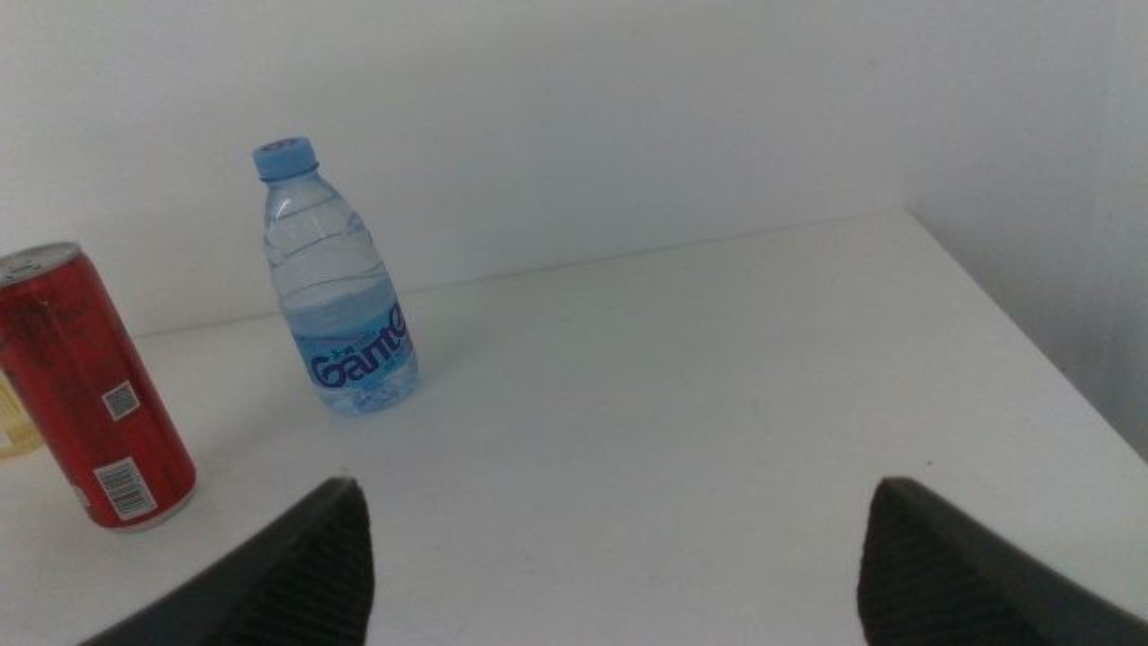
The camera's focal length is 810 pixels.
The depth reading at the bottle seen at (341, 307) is 47.1 cm.
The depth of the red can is 39.9 cm.
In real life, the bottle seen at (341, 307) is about 16.7 cm long.
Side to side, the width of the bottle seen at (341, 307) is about 6.1 cm.
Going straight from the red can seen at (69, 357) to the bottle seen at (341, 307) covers 13.7 cm.
